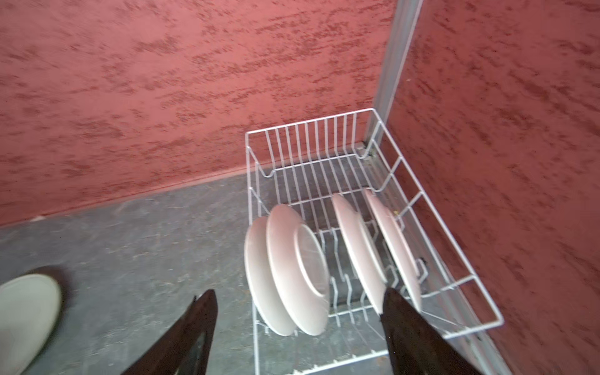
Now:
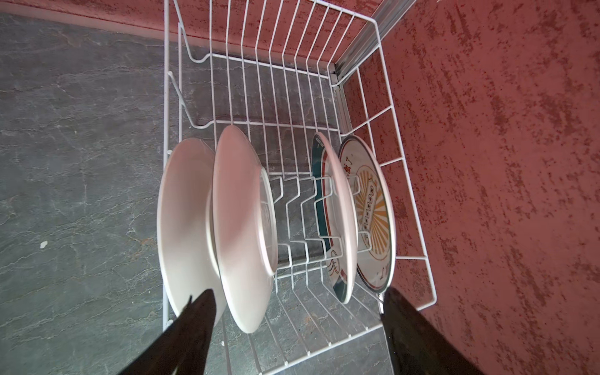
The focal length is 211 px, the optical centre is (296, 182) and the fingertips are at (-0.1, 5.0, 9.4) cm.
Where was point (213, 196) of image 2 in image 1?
[268, 245]
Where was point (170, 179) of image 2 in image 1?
[250, 243]
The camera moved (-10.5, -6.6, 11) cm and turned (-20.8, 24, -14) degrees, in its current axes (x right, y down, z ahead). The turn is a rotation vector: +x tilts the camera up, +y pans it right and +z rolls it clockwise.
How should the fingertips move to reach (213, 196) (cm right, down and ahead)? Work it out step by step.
Same point in image 1: (268, 245)
Lens distortion: small, but non-square pixels can throw off triangulation
Depth ≈ 14.7 cm
Right of the camera = (x - centre x) · depth / focal length = (213 - 296) · 14.7 / 211 = -5.8 cm
Down from the camera = (y - centre y) · depth / focal length = (196 - 182) · 14.7 / 211 = 1.0 cm
Offset = (right, down, depth) - fingertips = (-5.8, 1.0, 14.7) - (-0.1, 5.0, 9.4) = (-5.7, -4.0, 5.3) cm
Is that point where the fingertips would close? no
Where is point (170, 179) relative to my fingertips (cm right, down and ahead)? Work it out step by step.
Same point in image 1: (250, 243)
Lens distortion: small, but non-square pixels can throw off triangulation
Depth ≈ 15.8 cm
Right of the camera = (x - centre x) · depth / focal length = (170 - 296) · 15.8 / 211 = -9.4 cm
Down from the camera = (y - centre y) · depth / focal length = (179 - 182) · 15.8 / 211 = -0.2 cm
Offset = (right, down, depth) - fingertips = (-9.4, -0.2, 15.8) - (-0.1, 5.0, 9.4) = (-9.3, -5.2, 6.4) cm
Is that point where the fingertips would close? no
